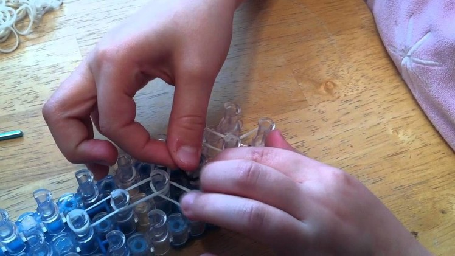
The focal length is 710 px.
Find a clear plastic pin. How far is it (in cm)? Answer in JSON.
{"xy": [122, 213], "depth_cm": 30.5}
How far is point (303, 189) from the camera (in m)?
0.30
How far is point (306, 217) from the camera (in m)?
0.30
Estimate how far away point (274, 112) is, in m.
0.35
